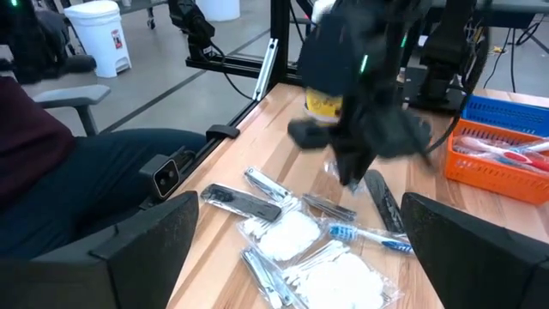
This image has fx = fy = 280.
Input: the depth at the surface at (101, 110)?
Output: Approx. 2.21 m
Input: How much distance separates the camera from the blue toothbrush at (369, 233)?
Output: Approx. 0.35 m
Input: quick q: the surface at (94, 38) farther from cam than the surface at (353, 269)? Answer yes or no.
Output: Yes
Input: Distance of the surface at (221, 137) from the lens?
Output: Approx. 0.52 m
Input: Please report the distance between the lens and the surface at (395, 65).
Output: Approx. 0.29 m
